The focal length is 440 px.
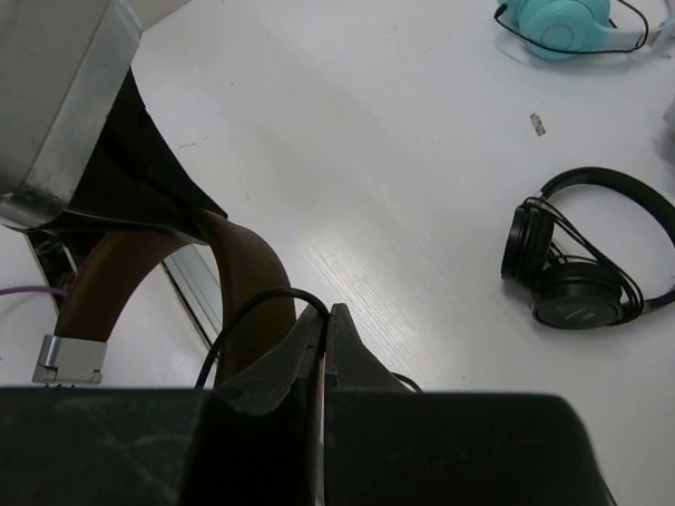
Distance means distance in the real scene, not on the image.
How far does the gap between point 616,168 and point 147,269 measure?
44.5 centimetres

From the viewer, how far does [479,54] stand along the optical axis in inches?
21.02

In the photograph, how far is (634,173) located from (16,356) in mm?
689

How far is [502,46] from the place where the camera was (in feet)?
1.744

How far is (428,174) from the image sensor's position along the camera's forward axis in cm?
47.8

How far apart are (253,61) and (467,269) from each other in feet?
1.362

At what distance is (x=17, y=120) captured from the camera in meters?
0.096

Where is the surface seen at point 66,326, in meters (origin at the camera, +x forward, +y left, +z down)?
(0.216, 0.134, 0.036)

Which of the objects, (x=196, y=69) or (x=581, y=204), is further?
(x=196, y=69)

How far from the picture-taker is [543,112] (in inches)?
18.97

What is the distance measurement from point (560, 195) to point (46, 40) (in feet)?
1.459

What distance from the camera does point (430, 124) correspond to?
505 millimetres

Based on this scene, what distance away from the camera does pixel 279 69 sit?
59.2 cm

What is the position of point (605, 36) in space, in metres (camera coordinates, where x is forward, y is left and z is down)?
(0.455, -0.284, -0.230)

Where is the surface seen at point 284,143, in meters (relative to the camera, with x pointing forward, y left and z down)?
(0.536, 0.065, -0.134)

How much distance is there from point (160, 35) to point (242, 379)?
2.425 ft

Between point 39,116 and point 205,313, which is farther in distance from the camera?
point 205,313

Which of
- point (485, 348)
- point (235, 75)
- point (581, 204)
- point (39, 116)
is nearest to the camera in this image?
point (39, 116)

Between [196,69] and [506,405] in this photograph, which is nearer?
[506,405]

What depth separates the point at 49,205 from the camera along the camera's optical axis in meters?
0.110

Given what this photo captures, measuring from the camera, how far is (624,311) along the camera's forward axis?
0.346 meters

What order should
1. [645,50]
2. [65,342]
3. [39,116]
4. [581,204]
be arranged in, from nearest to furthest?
[39,116], [65,342], [581,204], [645,50]

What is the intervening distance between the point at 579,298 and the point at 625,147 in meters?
0.213
